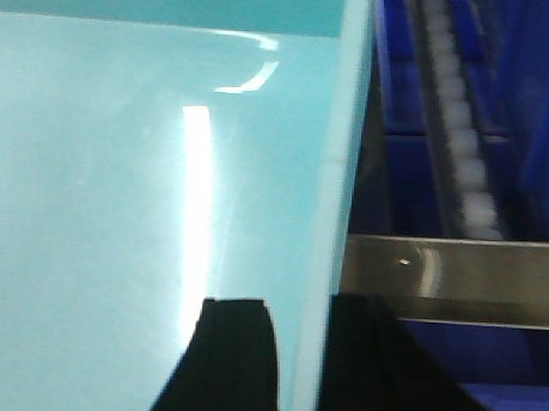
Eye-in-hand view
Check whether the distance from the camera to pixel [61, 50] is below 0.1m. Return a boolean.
false
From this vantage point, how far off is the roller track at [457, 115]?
0.507m
